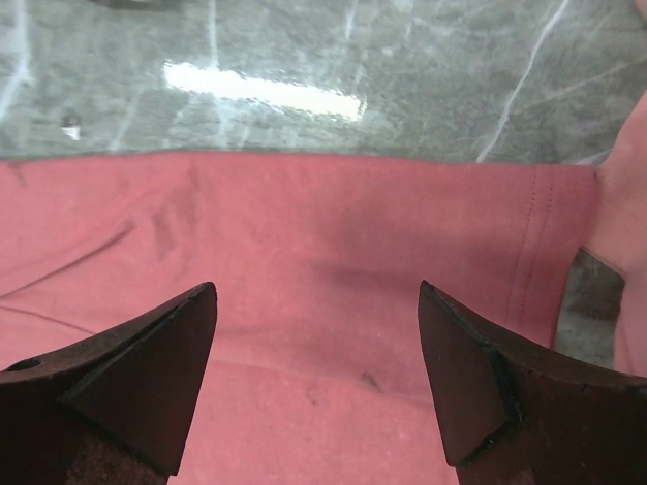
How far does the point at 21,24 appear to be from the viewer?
8.30 inches

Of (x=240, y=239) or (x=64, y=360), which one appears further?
(x=240, y=239)

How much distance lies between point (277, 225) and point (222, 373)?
9.6cm

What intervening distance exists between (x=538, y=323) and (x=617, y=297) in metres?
0.03

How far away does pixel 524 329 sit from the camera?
0.18m

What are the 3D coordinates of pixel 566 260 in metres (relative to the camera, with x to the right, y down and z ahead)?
(0.102, 0.008, 0.168)

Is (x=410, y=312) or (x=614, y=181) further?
(x=410, y=312)

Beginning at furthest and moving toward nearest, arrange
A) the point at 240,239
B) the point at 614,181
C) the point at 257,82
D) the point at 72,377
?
the point at 240,239 → the point at 257,82 → the point at 614,181 → the point at 72,377

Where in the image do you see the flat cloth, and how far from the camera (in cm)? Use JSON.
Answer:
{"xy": [302, 234], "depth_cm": 19.9}

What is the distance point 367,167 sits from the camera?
18.3 cm

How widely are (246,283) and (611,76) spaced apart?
0.18 meters

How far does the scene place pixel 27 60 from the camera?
0.707ft

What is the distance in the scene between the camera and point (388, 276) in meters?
0.19

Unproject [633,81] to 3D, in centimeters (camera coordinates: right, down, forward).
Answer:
(11.8, -6.2, 15.1)

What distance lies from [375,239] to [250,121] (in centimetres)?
8.2

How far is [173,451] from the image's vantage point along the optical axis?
0.357 ft

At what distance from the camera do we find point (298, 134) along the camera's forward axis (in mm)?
189

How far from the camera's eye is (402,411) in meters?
0.21
